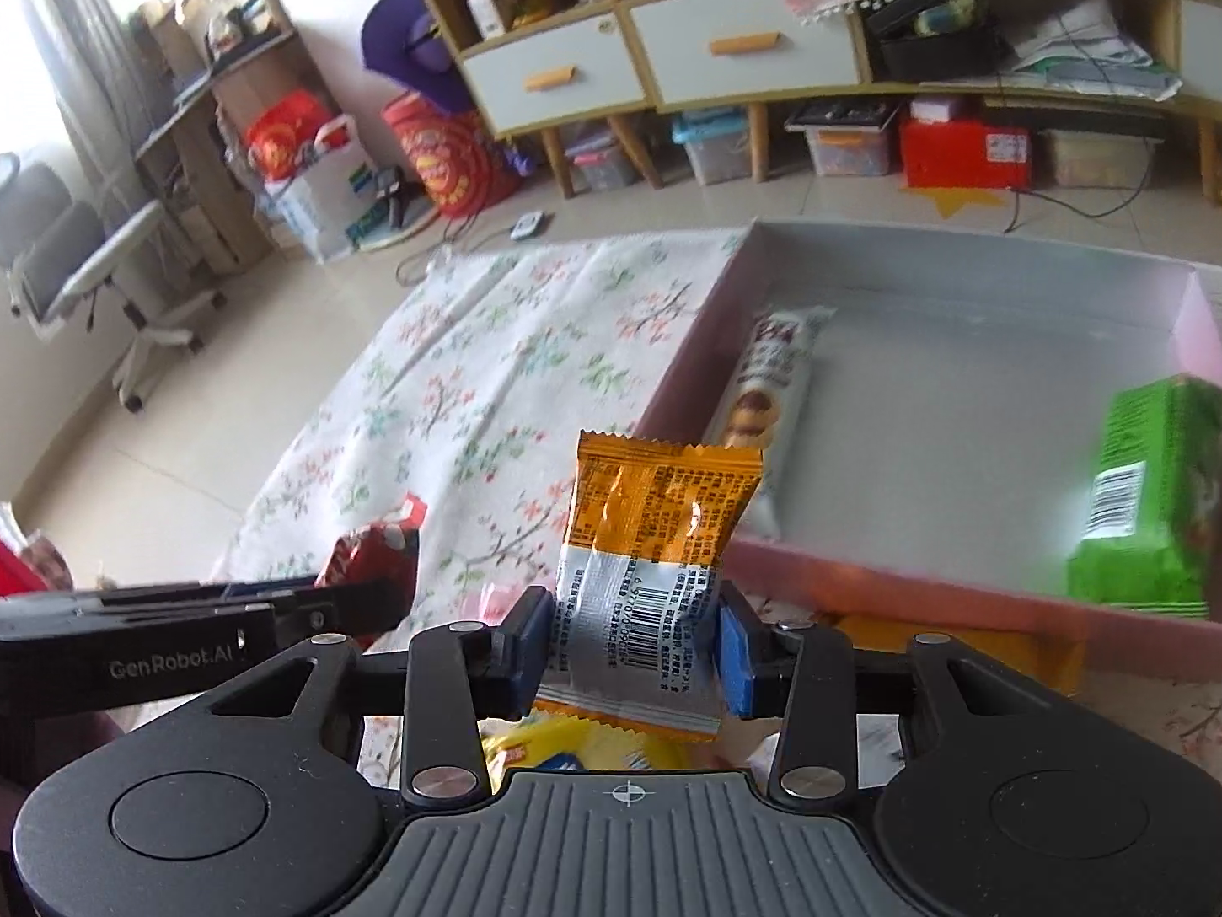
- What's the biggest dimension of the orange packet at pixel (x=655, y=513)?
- 60 millimetres.
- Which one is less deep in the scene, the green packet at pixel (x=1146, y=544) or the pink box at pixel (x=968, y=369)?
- The green packet.
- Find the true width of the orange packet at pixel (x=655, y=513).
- 33 millimetres.
